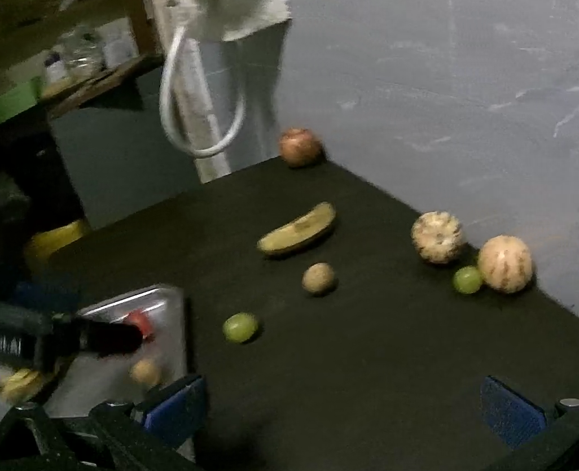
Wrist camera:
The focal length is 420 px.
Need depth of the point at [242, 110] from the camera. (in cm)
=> 83.7 centimeters
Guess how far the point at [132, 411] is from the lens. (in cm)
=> 9.5 centimeters
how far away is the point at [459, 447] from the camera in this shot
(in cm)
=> 24.2 centimeters
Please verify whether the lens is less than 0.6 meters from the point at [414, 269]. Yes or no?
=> yes
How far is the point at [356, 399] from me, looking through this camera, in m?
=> 0.297 meters
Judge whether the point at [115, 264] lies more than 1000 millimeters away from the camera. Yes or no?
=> no
